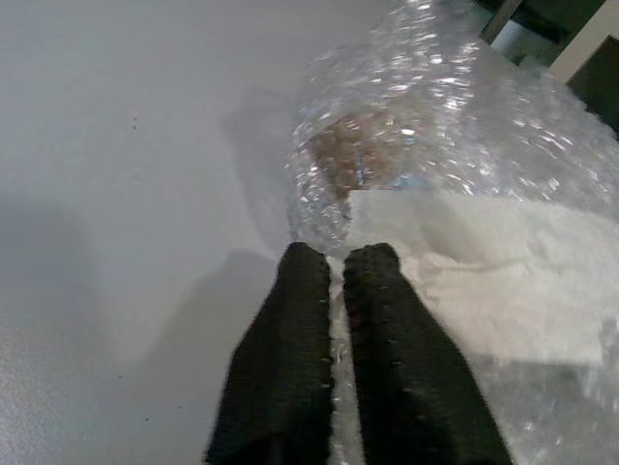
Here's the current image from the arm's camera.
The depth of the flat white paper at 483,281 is 110 mm.
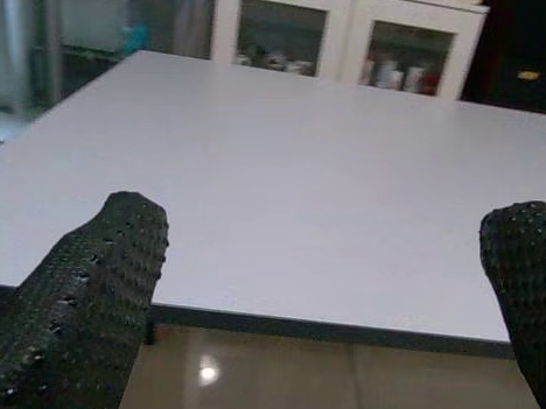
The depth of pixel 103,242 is 79 mm.
